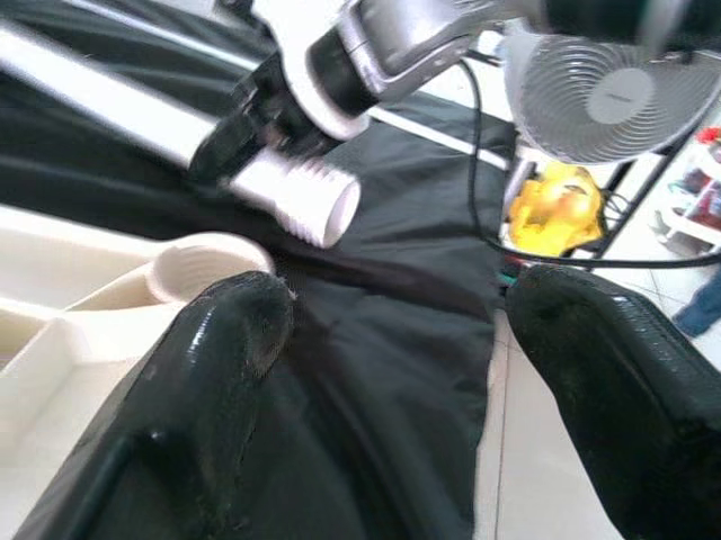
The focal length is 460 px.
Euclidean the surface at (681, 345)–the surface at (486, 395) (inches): 10.1
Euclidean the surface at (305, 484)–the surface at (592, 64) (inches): 11.6
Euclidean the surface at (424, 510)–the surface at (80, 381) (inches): 7.2
